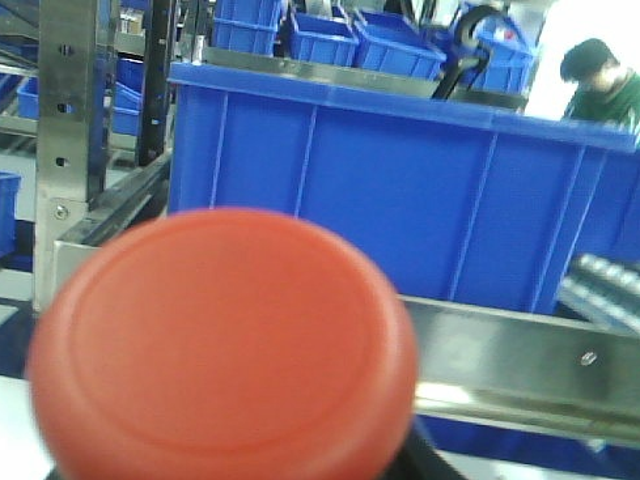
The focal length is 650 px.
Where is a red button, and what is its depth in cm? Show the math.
Location: (221, 365)
Edge pixels: (29, 375), (415, 375)
Size in the image = 415 - 29 = 386 px
Real size ≈ 4.4 cm
Distance from the camera = focal length × real size / size in the image = 650 × 4.4 / 386 = 7.4 cm
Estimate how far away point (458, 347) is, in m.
0.529
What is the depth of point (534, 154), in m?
0.489
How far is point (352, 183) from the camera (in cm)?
50.2
